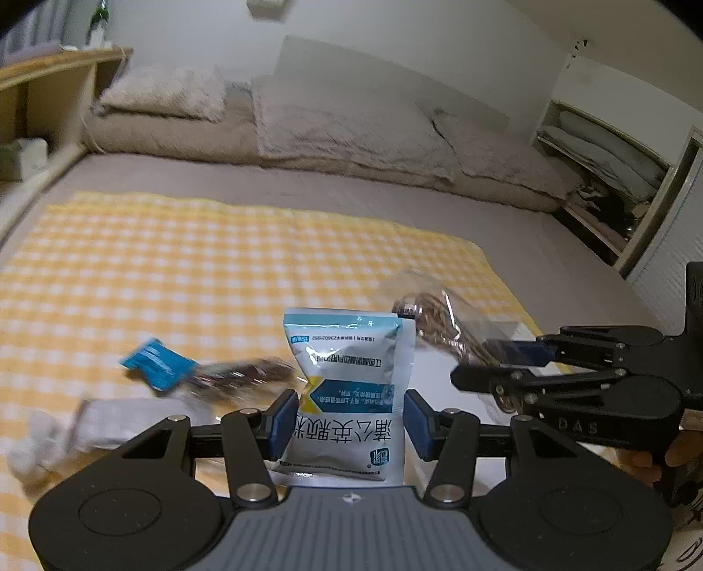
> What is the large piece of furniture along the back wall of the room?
A bed or sofa
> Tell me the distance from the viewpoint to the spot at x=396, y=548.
Approx. 4.6 centimetres
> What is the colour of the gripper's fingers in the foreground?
Black
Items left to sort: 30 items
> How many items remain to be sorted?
There are 30 items left to sort.
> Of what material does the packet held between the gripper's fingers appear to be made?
The packet appears to be made of thin plastic film.
